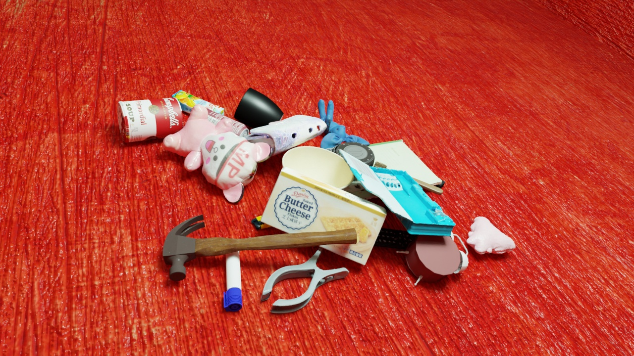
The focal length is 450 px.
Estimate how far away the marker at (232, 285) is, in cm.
75.7
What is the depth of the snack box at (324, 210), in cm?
83.4
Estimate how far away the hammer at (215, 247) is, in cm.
77.2
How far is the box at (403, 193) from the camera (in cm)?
89.6
